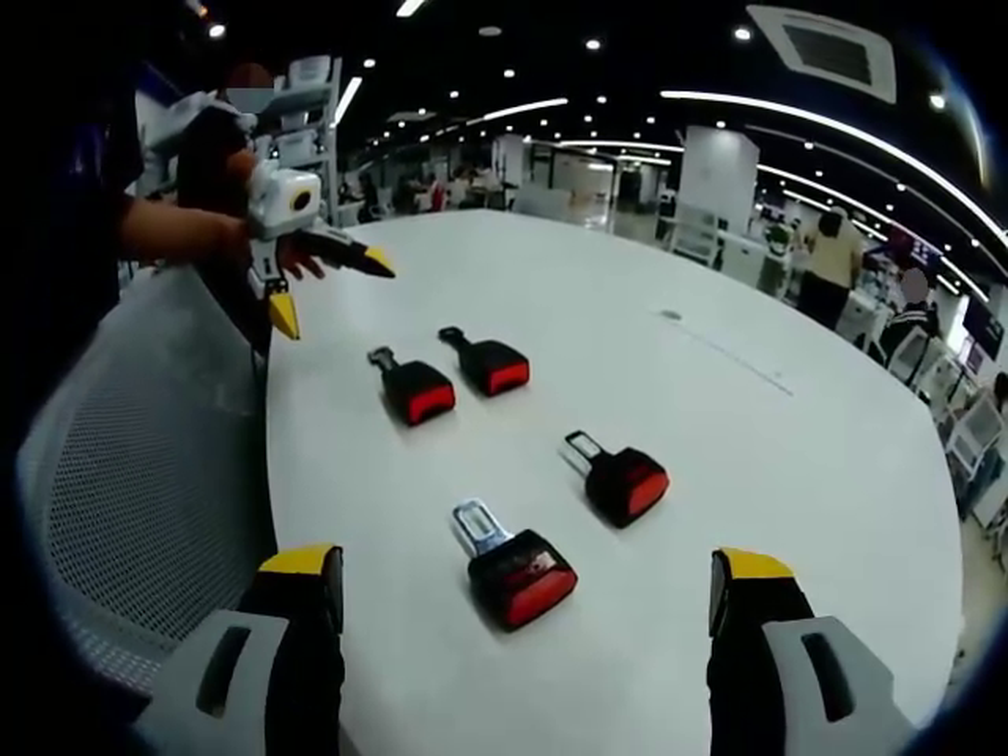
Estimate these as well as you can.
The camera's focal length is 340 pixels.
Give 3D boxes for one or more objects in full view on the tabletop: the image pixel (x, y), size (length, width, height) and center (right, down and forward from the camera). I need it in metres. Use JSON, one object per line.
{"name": "black red seat belt buckle", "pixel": [518, 578], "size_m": [0.093, 0.050, 0.032], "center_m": [-0.007, 0.107, 0.180]}
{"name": "black red seat belt buckle", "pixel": [624, 485], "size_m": [0.071, 0.047, 0.034], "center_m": [0.080, 0.074, 0.228]}

